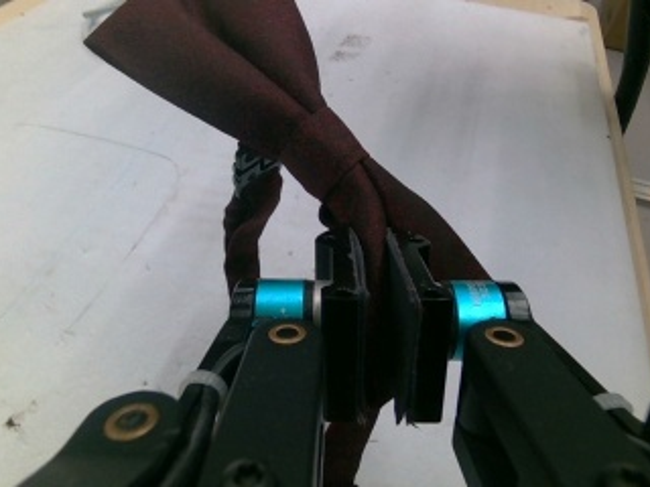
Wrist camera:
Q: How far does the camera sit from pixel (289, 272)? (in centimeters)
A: Roughly 23.1 centimeters.
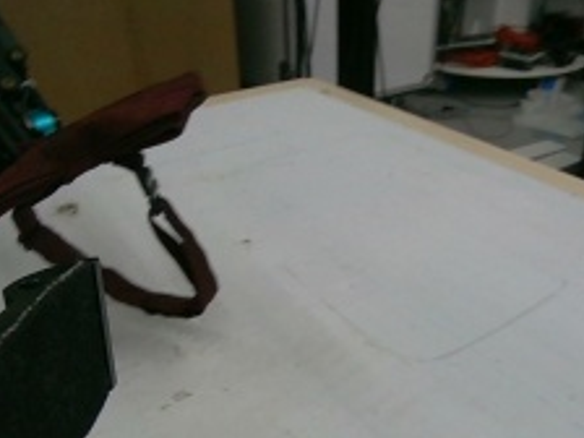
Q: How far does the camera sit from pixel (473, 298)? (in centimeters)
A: Roughly 33.0 centimeters.
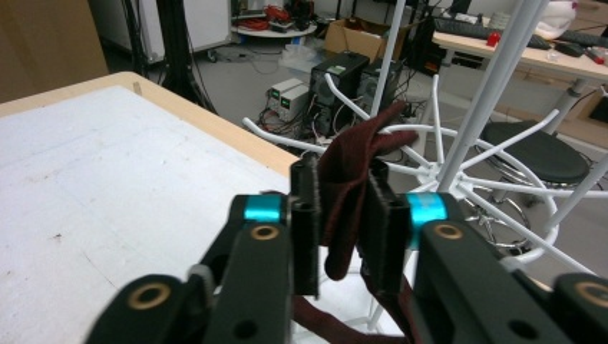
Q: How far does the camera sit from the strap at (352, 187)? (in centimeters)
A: Roughly 9.4 centimeters.
